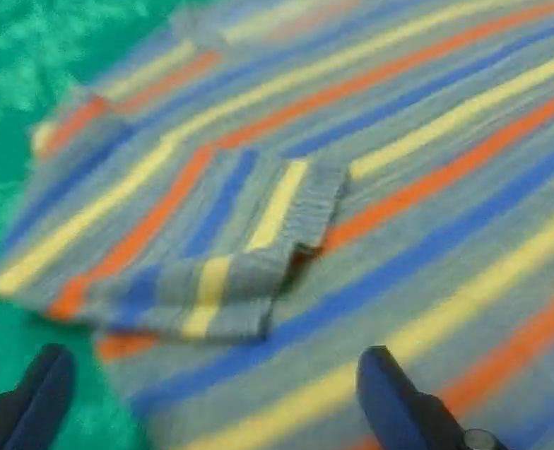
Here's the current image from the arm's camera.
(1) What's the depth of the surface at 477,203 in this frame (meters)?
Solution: around 0.164m
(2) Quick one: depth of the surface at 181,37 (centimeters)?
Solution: around 27.2cm
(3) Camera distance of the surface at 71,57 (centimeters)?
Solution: around 30.2cm
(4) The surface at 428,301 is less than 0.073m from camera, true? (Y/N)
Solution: N
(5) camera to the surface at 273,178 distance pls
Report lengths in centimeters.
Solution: around 18.1cm
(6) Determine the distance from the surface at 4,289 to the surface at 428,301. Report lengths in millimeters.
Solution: around 176mm
